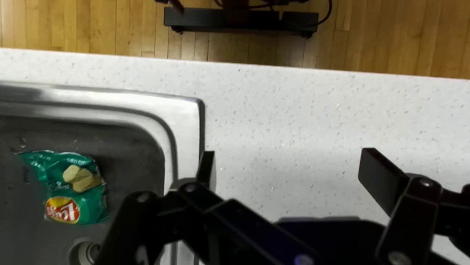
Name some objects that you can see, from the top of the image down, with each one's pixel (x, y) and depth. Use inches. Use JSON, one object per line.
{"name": "black metal stand base", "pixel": [303, 24], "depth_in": 41.5}
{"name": "stainless steel sink", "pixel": [137, 141], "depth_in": 18.0}
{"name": "green chip bag", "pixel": [76, 188], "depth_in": 17.0}

